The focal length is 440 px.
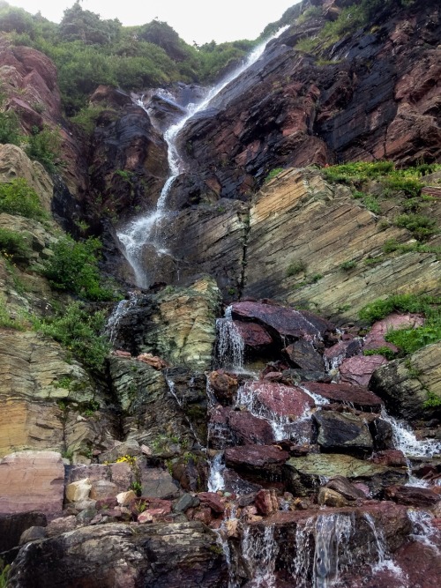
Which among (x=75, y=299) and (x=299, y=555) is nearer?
(x=299, y=555)

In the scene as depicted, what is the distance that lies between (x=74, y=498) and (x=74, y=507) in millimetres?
197

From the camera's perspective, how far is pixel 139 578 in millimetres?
4852

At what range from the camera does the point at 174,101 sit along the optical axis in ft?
145

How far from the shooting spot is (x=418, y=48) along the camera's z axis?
93.3 feet

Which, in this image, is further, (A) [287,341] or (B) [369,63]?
(B) [369,63]

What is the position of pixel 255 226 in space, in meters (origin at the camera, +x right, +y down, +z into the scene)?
(1.69, -3.29, 21.25)

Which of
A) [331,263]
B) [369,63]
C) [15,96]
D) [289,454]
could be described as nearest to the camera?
[289,454]

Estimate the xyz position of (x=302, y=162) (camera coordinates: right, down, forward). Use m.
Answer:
(5.05, -8.05, 26.88)

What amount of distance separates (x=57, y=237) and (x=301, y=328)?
9529 millimetres

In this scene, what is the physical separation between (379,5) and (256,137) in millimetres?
15436

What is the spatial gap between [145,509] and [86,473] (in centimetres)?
125

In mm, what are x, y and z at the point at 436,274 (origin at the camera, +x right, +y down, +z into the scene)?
(7228, -650, 14711)

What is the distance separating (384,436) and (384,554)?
12.6 feet

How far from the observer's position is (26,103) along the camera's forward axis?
25953 millimetres

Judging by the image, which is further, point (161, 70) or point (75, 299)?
point (161, 70)

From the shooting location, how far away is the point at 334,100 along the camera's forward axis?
30.2 m

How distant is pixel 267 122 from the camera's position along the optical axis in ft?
101

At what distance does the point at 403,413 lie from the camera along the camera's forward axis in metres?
10.2

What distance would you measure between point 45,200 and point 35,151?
329 centimetres

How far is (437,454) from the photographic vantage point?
878 centimetres

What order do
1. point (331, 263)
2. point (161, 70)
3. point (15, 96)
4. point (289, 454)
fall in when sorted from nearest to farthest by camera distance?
1. point (289, 454)
2. point (331, 263)
3. point (15, 96)
4. point (161, 70)

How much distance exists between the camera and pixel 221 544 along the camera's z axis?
5551 millimetres
